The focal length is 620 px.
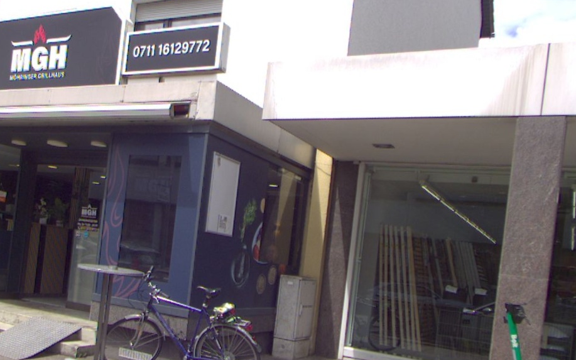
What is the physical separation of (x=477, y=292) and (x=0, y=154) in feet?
26.6

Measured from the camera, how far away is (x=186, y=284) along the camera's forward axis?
6.65 meters

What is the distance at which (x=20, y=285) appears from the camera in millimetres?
9407

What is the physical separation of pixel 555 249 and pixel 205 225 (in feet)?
11.1

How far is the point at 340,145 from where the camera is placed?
8.29 meters

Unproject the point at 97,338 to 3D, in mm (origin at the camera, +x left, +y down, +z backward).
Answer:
(2290, 1827, -7120)

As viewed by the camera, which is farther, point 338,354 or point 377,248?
point 377,248

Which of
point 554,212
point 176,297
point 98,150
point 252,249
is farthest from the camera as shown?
point 98,150

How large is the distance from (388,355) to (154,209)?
3974 millimetres

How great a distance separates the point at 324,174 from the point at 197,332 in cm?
379

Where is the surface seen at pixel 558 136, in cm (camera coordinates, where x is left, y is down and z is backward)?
(-233, -34, -594)

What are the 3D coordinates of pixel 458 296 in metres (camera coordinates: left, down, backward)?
(-2.30, 1.55, -8.83)

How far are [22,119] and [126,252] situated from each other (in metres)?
2.14

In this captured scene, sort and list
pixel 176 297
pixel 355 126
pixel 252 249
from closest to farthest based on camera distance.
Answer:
pixel 176 297
pixel 355 126
pixel 252 249

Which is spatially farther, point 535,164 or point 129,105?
point 129,105

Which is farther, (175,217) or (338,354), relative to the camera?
(338,354)

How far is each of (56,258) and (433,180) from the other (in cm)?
628

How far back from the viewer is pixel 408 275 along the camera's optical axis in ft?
31.3

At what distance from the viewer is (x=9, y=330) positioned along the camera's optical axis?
24.2 feet

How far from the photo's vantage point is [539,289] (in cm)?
581

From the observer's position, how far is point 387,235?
31.8ft

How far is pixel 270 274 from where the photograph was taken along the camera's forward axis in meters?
8.51

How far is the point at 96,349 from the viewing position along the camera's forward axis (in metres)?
7.06
